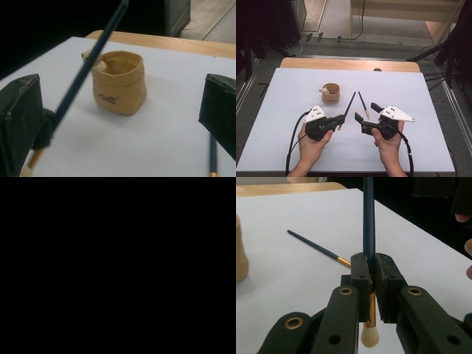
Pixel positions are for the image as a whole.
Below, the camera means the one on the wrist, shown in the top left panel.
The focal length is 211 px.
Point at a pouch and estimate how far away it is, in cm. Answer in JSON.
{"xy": [118, 81], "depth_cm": 28.5}
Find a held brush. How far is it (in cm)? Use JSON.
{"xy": [89, 67], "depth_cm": 14.7}
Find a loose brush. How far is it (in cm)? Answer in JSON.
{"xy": [212, 168], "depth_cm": 22.6}
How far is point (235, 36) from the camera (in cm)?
181.0
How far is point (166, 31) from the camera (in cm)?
159.9
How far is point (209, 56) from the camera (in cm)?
40.7
